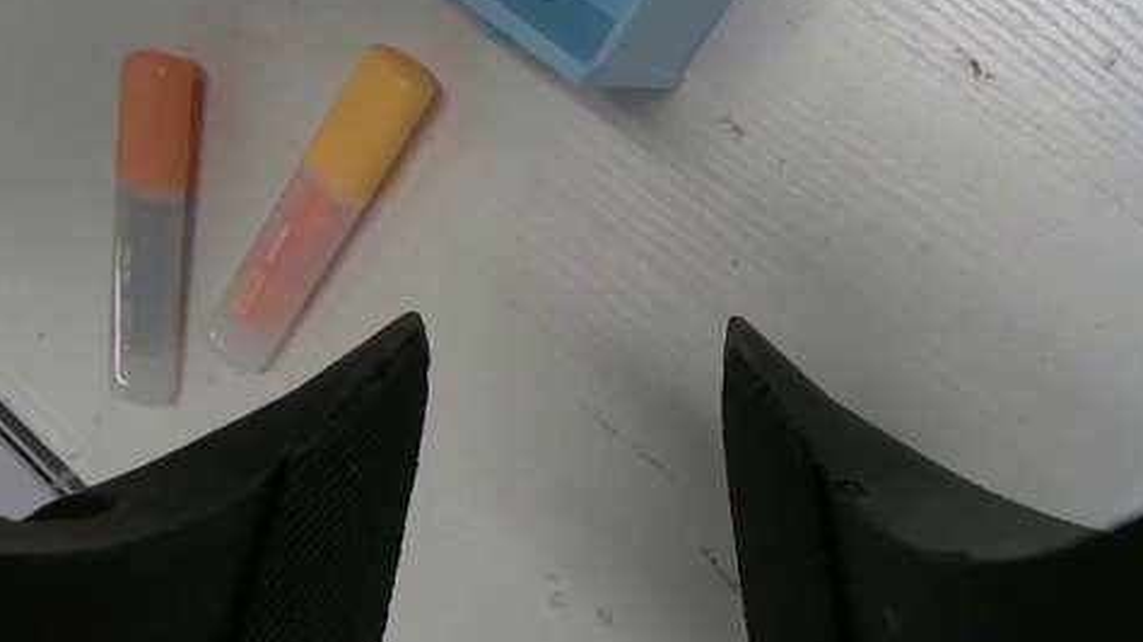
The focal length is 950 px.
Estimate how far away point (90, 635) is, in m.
0.053
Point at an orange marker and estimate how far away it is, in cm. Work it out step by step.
Position in the image: (317, 201)
Endpoints: (286, 189), (353, 232)
Size in the image = sqrt((353 - 286)**2 + (232 - 189)**2) = 80 px
True size ~ 2.4 cm
Distance from the camera = focal length * true size / size in the image = 950 * 2.4 / 80 = 28.5 cm
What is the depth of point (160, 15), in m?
0.310
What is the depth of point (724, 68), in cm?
25.3
